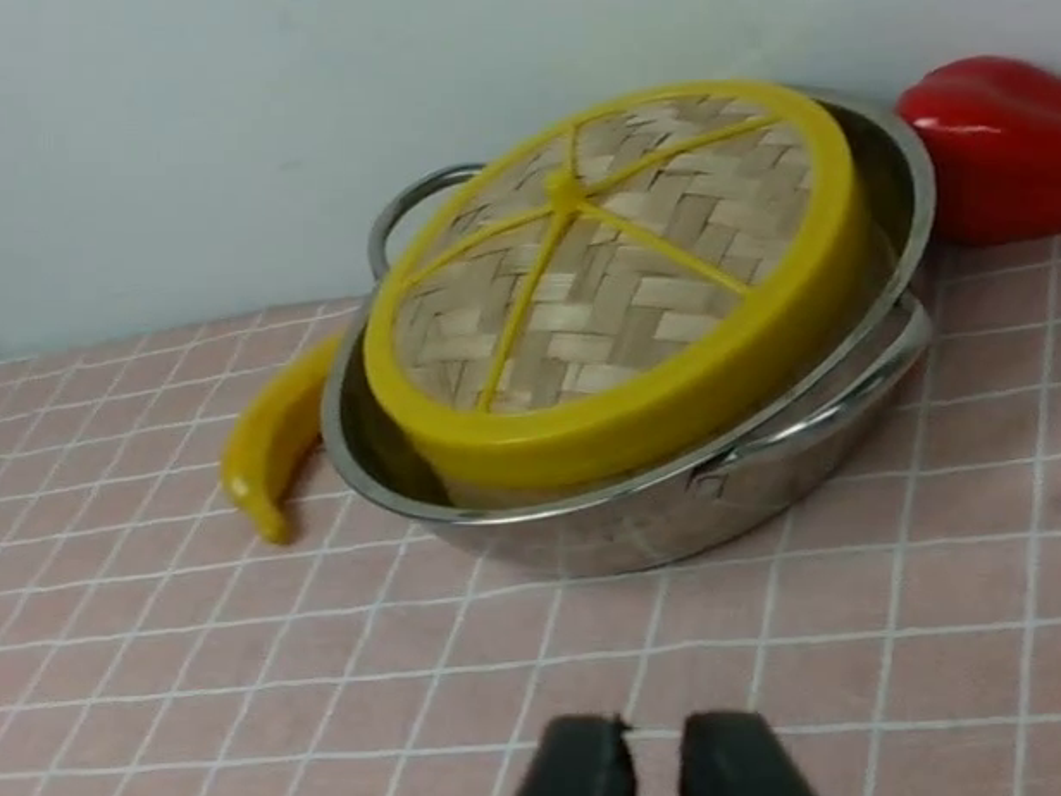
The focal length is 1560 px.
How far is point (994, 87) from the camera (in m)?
0.660
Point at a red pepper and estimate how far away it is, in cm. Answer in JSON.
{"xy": [1020, 135], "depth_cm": 64.9}
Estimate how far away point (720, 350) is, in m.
0.562
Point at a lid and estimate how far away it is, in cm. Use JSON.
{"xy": [614, 261], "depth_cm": 61.8}
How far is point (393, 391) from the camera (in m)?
0.629
